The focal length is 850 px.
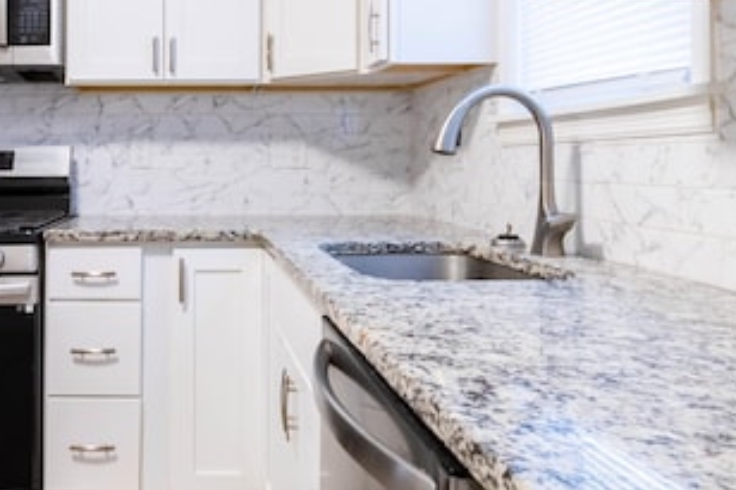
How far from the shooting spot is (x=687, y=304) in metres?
1.30

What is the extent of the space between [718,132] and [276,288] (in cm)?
117

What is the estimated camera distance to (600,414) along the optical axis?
705 mm

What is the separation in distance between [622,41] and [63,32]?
1780 millimetres

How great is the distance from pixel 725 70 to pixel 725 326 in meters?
0.54

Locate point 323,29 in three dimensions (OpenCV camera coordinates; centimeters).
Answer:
(-15, -68, 269)

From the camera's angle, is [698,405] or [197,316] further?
[197,316]

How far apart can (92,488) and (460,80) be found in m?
1.69

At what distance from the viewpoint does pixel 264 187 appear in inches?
124

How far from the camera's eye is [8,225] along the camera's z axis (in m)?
2.53

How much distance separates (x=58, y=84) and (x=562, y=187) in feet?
6.25

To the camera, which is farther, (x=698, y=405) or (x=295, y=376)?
(x=295, y=376)

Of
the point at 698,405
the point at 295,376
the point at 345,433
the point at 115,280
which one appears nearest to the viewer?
the point at 698,405

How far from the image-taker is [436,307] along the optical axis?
1194mm

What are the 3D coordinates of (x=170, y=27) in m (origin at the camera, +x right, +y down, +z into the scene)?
(-0.66, -0.73, 2.80)

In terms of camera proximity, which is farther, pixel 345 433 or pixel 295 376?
pixel 295 376

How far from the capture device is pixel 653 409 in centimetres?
72

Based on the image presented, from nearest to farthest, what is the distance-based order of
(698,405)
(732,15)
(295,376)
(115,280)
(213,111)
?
(698,405) < (732,15) < (295,376) < (115,280) < (213,111)

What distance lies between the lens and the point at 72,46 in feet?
9.06

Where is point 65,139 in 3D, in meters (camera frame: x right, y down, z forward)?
(-1.11, -0.39, 3.05)

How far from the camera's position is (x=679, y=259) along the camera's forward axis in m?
1.59

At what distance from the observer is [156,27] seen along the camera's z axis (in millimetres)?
2792

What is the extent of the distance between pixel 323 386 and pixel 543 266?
2.40 ft
